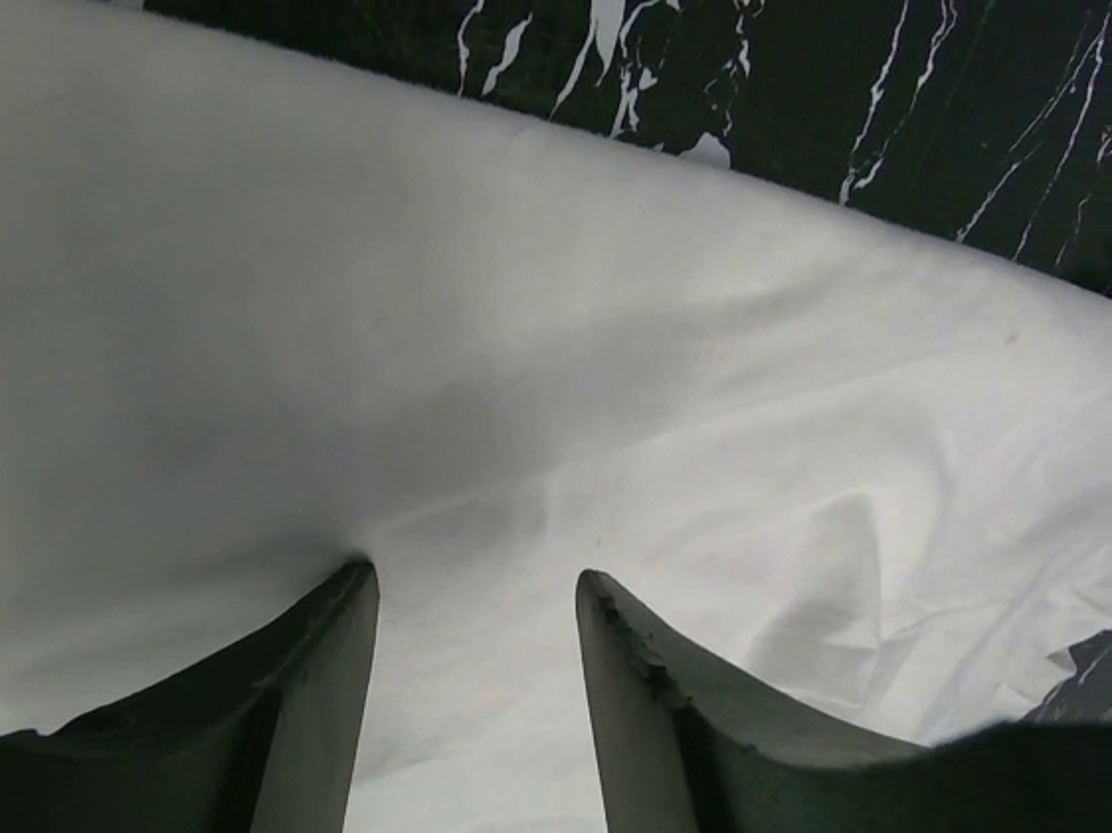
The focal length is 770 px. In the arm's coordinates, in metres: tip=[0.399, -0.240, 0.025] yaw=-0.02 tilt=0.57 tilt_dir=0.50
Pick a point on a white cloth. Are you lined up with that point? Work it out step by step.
White cloth: at (216, 315)
Going straight down, the gripper lands at: (444, 548)
Offset right in the image ≈ -0.036 m
Offset up in the image ≈ 0.055 m
Image right, in the arm's axes = (cos(yaw), sin(yaw)) = (cos(-0.02), sin(-0.02)) = (1.000, -0.020)
Image up, in the arm's axes = (-sin(yaw), cos(yaw)) = (0.020, 1.000)
Move = offset right · image right + offset up · image up = -0.036 · (1.000, -0.020) + 0.055 · (0.020, 1.000) = (-0.035, 0.056) m
New position = tip + move = (0.399, -0.240) + (-0.035, 0.056) = (0.364, -0.184) m
Distance to move = √((-0.035)² + 0.056²) = 0.066 m
Lined up (within 0.02 m)? 0.066 ≥ 0.02, so no
